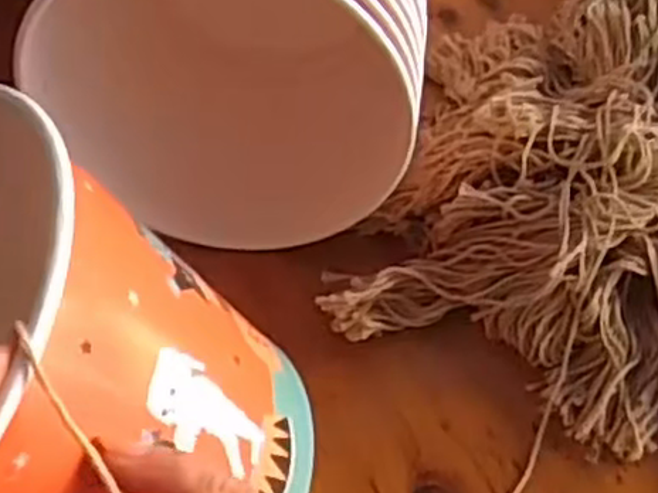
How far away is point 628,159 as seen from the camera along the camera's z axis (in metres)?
0.436

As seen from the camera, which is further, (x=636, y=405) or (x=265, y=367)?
(x=636, y=405)

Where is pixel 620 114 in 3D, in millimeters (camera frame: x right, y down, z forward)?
(143, -65, 454)

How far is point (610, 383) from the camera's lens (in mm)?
403

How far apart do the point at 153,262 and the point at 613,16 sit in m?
0.323

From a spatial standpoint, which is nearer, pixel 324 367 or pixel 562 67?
pixel 324 367

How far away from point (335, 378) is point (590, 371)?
0.372 ft

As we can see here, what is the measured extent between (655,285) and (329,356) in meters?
0.153

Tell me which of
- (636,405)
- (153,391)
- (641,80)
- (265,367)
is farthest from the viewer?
(641,80)

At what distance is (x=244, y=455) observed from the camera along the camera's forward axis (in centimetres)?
28.8

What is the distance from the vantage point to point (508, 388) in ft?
1.368

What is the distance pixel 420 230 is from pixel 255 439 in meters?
0.188

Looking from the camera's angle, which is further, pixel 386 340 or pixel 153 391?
pixel 386 340

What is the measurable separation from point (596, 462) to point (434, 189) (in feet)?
0.479

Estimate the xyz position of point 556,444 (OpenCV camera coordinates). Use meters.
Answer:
(0.098, 0.085, 0.396)

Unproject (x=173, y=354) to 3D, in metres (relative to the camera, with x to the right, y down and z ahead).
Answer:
(-0.042, 0.030, 0.262)

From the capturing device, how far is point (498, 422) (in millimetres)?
407

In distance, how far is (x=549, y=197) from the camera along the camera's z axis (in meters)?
0.430

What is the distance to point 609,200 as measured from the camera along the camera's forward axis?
421mm

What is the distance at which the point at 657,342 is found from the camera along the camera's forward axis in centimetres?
41.5

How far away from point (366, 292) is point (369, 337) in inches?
0.83

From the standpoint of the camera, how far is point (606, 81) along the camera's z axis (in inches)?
18.60

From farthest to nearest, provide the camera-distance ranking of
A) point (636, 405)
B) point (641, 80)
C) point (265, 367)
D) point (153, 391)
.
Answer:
1. point (641, 80)
2. point (636, 405)
3. point (265, 367)
4. point (153, 391)
